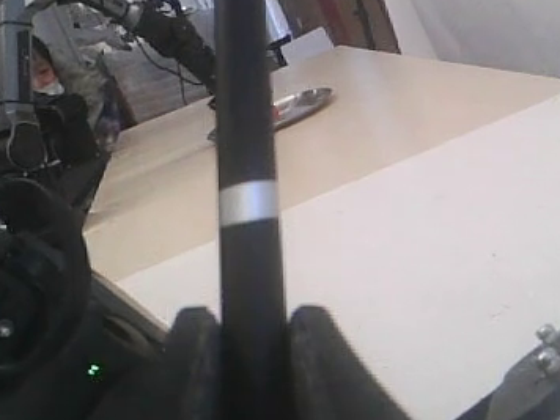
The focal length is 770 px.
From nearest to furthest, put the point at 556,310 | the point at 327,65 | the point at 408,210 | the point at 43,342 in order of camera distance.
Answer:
1. the point at 43,342
2. the point at 556,310
3. the point at 408,210
4. the point at 327,65

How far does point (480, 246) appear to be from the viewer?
0.613 m

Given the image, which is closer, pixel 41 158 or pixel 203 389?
pixel 203 389

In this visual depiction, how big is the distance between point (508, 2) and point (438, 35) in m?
0.486

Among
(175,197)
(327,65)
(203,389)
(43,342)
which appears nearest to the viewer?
(203,389)

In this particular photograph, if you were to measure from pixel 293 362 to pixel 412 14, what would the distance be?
6.469 feet

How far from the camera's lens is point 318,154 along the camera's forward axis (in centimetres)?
111.3

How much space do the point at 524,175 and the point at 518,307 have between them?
0.245m

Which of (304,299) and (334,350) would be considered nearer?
(334,350)

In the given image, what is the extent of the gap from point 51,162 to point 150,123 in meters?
0.612

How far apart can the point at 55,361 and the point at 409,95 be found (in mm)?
1113

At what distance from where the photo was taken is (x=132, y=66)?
9.957 feet

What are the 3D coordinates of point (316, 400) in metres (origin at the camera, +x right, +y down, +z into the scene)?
(0.004, 0.022, 0.090)

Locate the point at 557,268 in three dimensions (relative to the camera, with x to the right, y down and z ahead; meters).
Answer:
(0.185, 0.038, 0.536)

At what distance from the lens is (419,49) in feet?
6.571

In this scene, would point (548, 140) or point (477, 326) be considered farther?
point (548, 140)

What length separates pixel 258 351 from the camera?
10.3 cm

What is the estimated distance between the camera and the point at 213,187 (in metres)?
1.165

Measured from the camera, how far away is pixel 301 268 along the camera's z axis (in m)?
0.714

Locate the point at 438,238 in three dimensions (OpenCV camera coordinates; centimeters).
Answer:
(13.2, 2.3, 66.0)

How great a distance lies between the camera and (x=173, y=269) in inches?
33.41

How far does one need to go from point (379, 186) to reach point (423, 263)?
0.243 m

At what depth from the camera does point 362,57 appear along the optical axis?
1.894 metres
